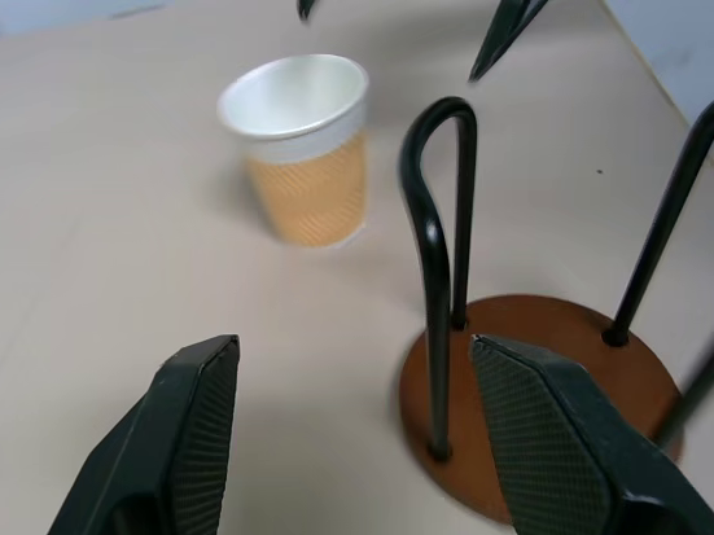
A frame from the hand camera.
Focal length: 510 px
Would you say the cup is wider than 5 cm?
a: No
b: Yes
Answer: b: Yes
